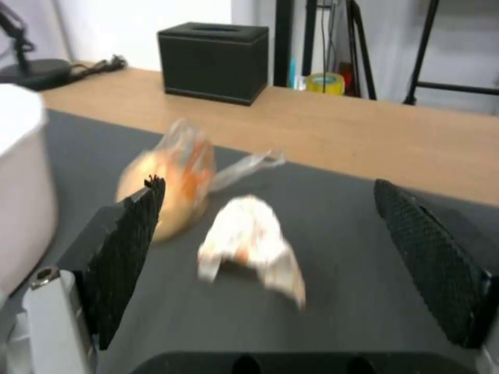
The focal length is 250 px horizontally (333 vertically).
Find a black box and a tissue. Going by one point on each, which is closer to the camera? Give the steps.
Black box: at (214, 63), depth ≈ 48.1 cm
Tissue: at (249, 244), depth ≈ 19.8 cm
Comparison: 19.8 < 48.1
Closer: tissue
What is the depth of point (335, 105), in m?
0.481
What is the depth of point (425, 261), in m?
0.087
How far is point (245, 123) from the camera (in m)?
0.429
